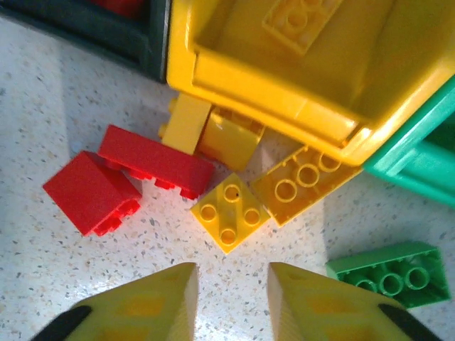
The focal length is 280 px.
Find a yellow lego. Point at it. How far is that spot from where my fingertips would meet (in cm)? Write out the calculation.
Where the fingertips would meet: at (232, 276), depth ~ 9.3 cm
Yellow lego: at (229, 212), depth ~ 15.1 cm
Forward = object depth - fingertip depth = 15.1 - 9.3 = 5.8 cm
Right of the fingertips ~ -0.1 cm
Down from the fingertips ~ -1.3 cm
Distance = sqrt(forward**2 + right**2 + down**2) = sqrt(5.8**2 + (-0.1)**2 + (-1.3)**2) = 5.9 cm
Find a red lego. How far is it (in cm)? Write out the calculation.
Location: (95, 195)
Edges: (67, 164), (120, 224)
Size in pixels = sqrt((120 - 67)**2 + (224 - 164)**2) = 80 px
True size ~ 4.8 cm
Distance = focal length * true size / size in pixels = 280 * 4.8 / 80 = 16.8 cm
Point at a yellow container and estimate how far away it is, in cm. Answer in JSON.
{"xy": [338, 97], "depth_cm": 18.3}
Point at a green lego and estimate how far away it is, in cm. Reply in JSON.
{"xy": [405, 271], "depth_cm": 16.4}
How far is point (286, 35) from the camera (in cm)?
17.5
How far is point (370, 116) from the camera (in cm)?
14.5
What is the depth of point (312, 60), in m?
0.184
